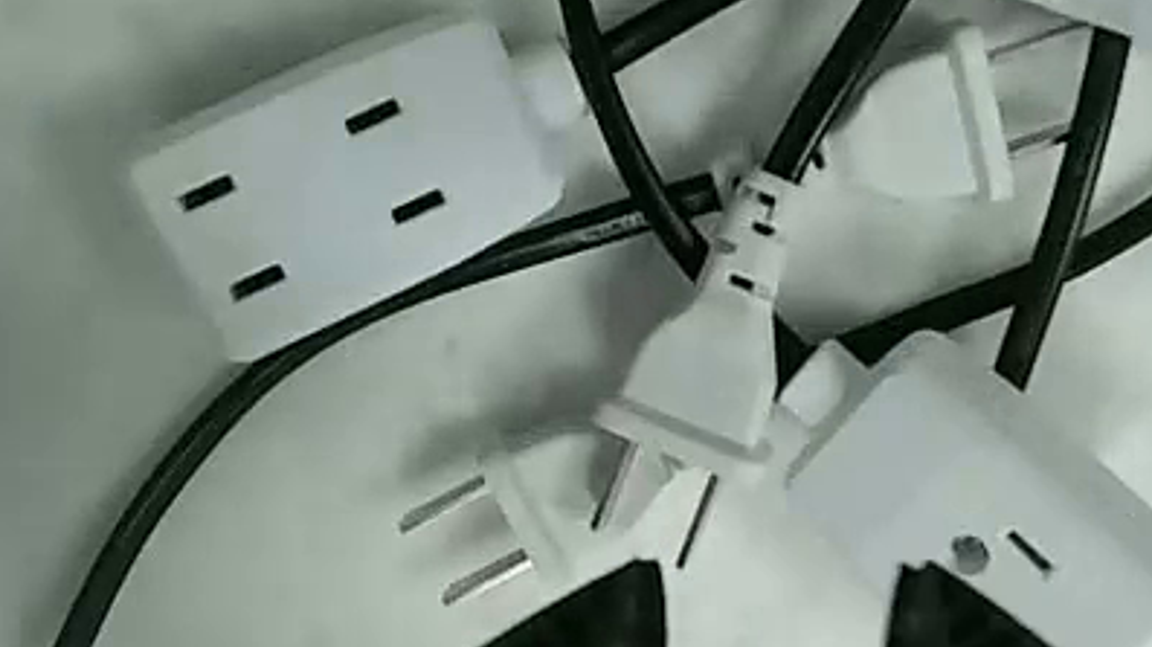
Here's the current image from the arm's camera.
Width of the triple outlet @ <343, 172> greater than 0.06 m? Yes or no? no
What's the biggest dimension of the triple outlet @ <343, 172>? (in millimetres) 48 mm
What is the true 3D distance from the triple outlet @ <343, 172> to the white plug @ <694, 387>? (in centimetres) 5.2 cm
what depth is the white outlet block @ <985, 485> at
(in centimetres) 16.4 cm
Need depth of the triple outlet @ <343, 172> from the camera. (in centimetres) 16.3 cm
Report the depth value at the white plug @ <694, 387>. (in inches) 6.9 in
